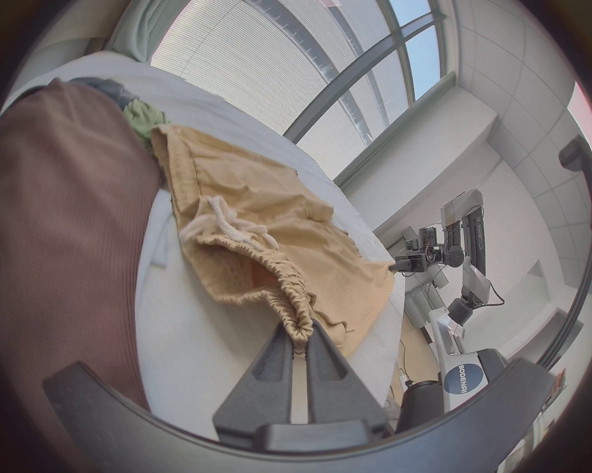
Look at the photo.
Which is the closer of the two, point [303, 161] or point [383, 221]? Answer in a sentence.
The closer one is point [303, 161].
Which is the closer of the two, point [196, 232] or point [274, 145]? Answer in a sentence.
The closer one is point [196, 232].
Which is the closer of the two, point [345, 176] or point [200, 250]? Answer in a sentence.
The closer one is point [200, 250].
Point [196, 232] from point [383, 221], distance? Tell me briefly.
Roughly 221.4 centimeters.
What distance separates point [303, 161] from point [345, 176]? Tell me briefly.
Approximately 132.9 centimeters.
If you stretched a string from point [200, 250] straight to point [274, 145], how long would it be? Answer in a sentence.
It's about 71.9 centimeters.
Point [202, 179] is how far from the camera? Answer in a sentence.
It's 15.9 centimeters away.
